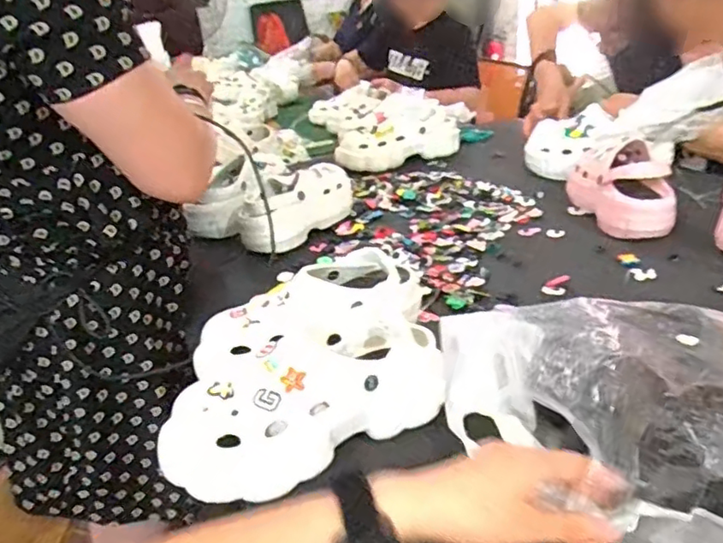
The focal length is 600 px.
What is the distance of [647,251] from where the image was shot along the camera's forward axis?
2.891 ft

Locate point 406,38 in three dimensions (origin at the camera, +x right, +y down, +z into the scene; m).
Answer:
(0.157, -0.810, 2.091)

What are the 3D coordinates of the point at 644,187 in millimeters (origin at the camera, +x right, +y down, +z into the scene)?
(421, -124, 909)

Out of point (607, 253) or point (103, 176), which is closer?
point (103, 176)

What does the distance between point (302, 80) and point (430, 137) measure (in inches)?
57.61

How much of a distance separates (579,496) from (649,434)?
0.229ft

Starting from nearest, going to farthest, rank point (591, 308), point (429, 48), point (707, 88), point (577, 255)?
point (591, 308)
point (577, 255)
point (707, 88)
point (429, 48)

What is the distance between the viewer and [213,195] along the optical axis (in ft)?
3.369

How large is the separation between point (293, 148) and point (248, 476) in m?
1.166

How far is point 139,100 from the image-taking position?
628mm

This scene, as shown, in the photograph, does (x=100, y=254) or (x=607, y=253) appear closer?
(x=100, y=254)

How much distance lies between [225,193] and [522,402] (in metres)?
0.646

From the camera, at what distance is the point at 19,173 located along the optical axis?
0.657 m

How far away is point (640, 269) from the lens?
2.713 feet

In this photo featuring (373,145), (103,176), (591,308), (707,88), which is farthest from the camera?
(373,145)

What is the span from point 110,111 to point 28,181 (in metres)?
0.144

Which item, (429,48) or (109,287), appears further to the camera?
(429,48)

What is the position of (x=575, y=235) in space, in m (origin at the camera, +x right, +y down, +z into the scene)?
(0.333, -0.057, 0.951)

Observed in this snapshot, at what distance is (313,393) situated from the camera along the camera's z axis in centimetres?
53.6

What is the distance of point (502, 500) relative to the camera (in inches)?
15.31

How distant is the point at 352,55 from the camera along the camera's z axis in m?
2.299

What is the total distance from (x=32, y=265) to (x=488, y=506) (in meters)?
0.583

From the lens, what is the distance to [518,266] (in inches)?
34.30
